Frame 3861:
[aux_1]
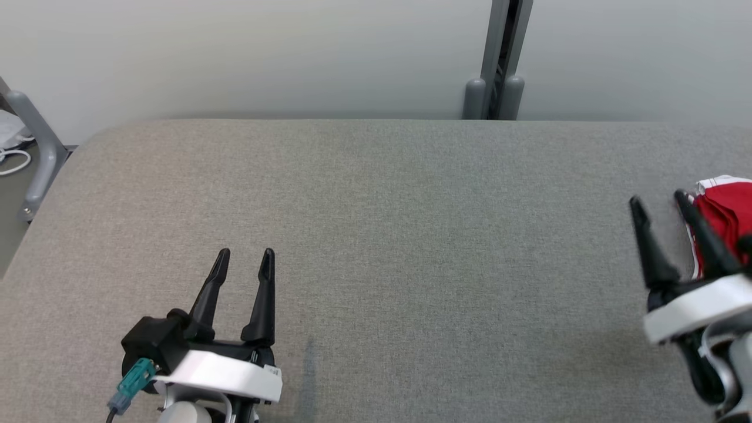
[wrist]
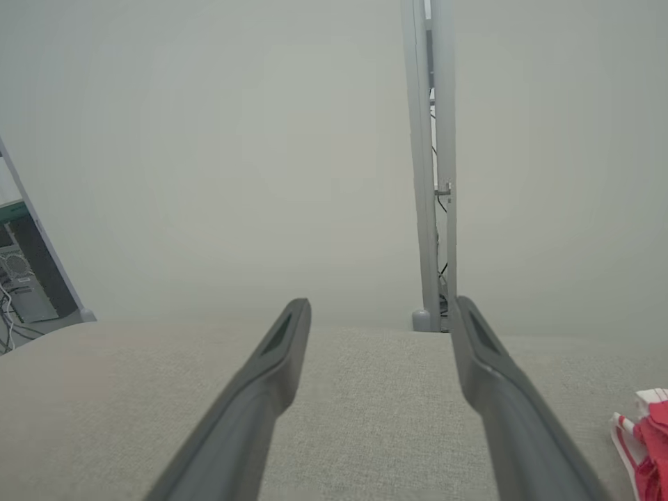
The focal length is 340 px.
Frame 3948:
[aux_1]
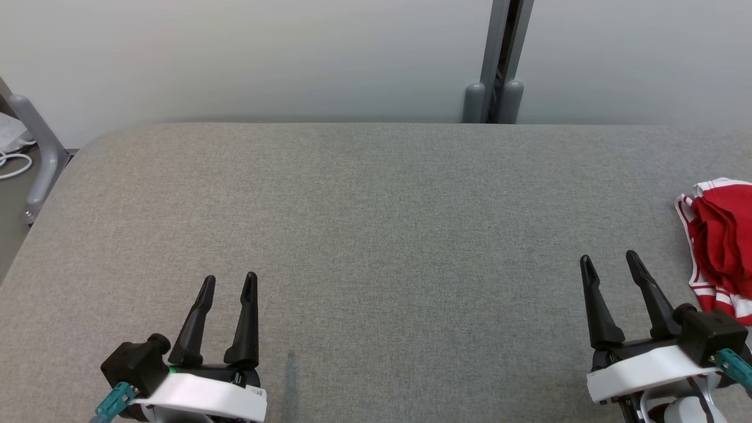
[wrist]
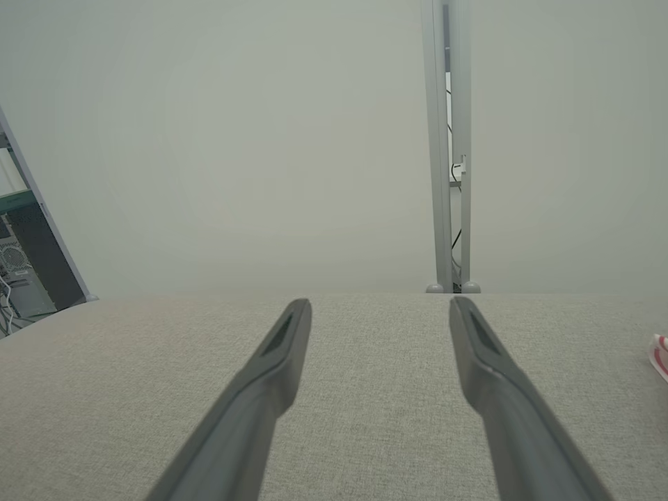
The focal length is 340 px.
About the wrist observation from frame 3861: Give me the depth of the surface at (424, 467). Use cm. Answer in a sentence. The depth is 23.8 centimetres.
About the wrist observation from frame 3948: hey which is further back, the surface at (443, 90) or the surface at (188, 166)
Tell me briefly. Probably the surface at (188, 166).
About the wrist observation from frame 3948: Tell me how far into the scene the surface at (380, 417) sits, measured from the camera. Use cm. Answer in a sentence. That's 24.3 centimetres.
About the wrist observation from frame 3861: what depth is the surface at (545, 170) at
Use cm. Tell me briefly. Roughly 54.2 centimetres from the viewpoint.
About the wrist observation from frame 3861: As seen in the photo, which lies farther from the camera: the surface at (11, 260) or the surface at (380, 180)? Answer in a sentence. The surface at (11, 260) is more distant.
